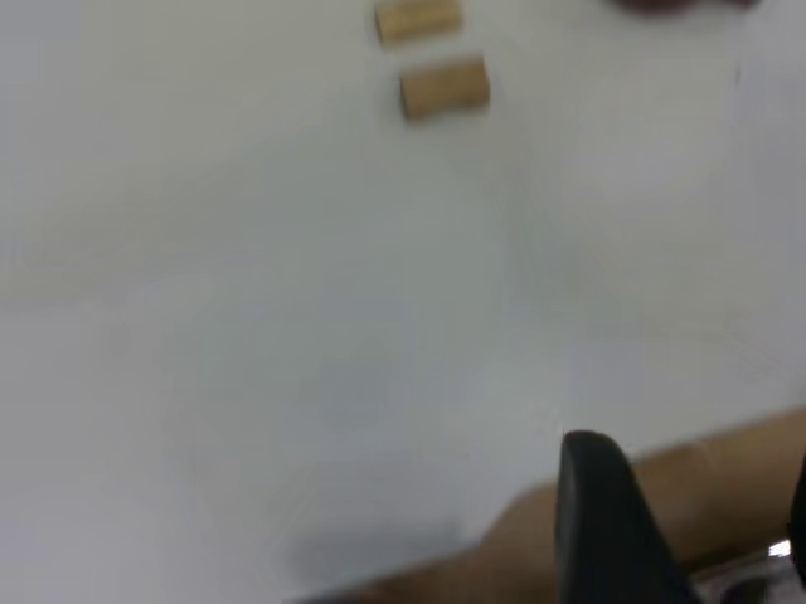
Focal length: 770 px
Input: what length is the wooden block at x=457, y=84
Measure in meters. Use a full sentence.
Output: The true length of the wooden block at x=457, y=84, not its pixel size, is 0.062m.
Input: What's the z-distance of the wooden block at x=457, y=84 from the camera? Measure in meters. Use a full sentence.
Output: Measured from the camera, the wooden block at x=457, y=84 is 0.550m away.
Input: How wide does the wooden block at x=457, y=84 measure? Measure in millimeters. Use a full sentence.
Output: The width across the wooden block at x=457, y=84 works out to 30mm.
